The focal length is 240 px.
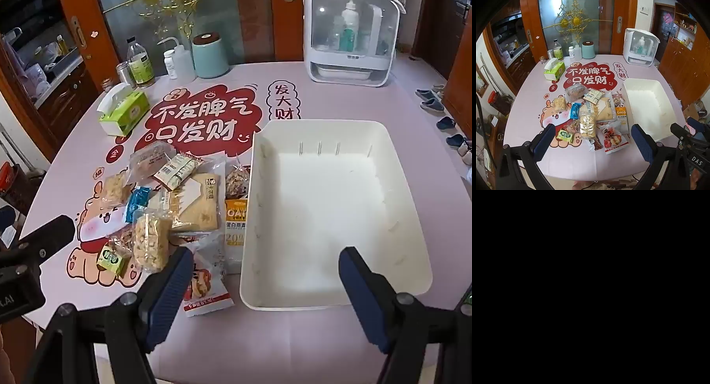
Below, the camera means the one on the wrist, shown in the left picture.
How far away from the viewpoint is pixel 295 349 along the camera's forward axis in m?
0.275

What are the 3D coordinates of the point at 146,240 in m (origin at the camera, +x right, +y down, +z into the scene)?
(-0.144, 0.076, 0.362)

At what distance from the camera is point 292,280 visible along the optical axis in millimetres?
333

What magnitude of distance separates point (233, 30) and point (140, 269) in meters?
0.766

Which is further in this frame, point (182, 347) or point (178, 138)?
point (178, 138)

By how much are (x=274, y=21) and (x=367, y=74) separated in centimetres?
34.4

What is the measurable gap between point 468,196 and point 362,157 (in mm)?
269

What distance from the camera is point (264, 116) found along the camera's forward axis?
21.89 inches

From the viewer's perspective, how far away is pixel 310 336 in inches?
11.10

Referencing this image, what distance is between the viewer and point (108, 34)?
65.5 cm

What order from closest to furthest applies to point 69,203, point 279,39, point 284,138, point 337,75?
point 284,138
point 69,203
point 337,75
point 279,39

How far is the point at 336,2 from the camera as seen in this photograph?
429 mm

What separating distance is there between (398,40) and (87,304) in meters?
3.671

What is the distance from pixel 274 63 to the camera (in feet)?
2.338

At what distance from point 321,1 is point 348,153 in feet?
1.300

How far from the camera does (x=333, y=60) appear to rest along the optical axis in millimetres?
522

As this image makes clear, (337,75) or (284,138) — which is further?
(337,75)

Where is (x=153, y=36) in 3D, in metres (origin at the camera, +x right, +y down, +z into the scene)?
(-0.318, -0.555, 0.700)

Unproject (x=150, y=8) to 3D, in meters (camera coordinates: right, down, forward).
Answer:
(-0.314, -0.614, 0.606)

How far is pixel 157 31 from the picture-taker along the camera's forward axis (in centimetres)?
68.6

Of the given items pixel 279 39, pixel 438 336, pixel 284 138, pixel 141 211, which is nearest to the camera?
pixel 438 336

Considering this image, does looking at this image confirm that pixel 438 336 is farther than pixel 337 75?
No

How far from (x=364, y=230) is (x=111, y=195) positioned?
1.606ft
